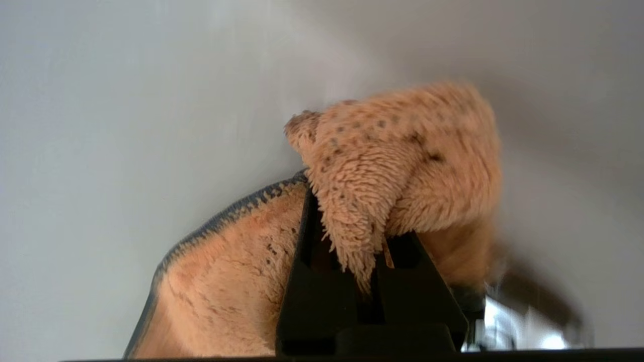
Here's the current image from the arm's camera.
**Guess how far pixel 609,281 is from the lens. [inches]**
5.4

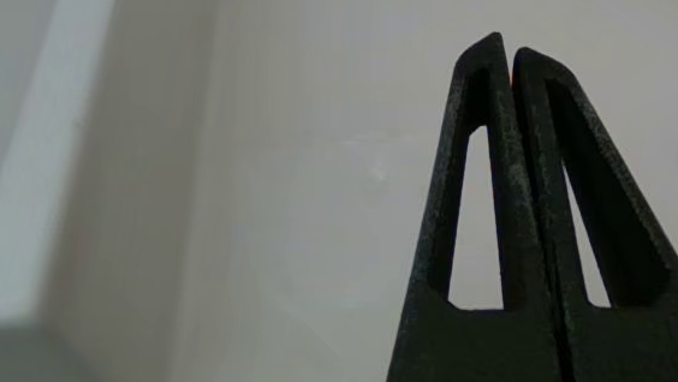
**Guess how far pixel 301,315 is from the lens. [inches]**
8.4

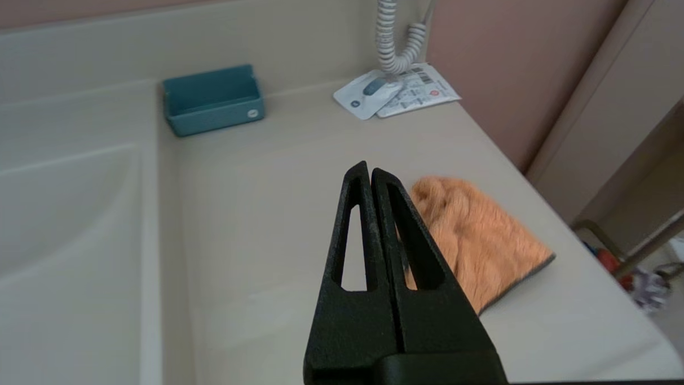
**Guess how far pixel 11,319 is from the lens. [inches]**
14.4

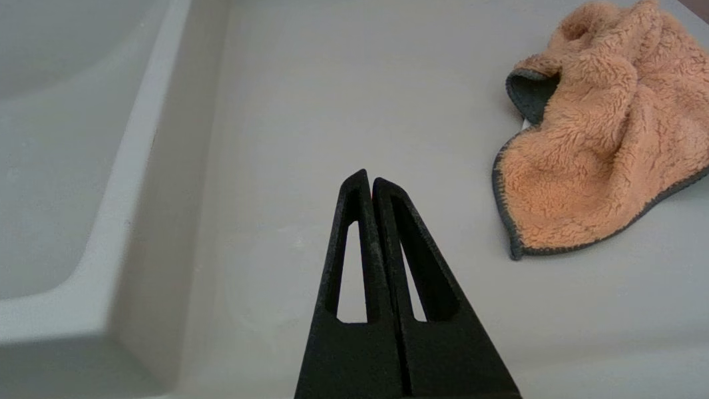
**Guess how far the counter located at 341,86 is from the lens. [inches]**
11.6

